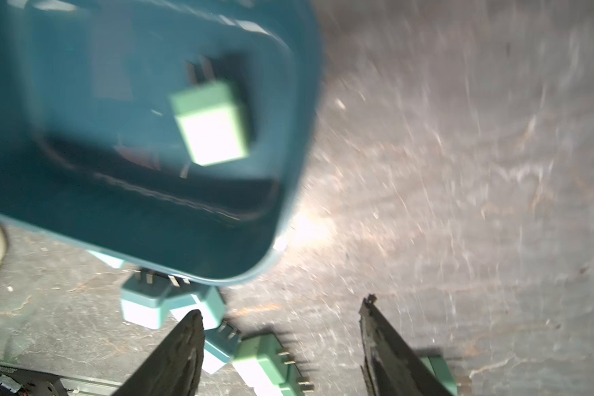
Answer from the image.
- fingertip line-up move for the dark teal plastic tray at (72, 160): left 19.1 cm / up 2.4 cm
- forward distance from fingertips along the gripper's pointing direction to the dark teal plastic tray at (72, 160): 13.9 cm
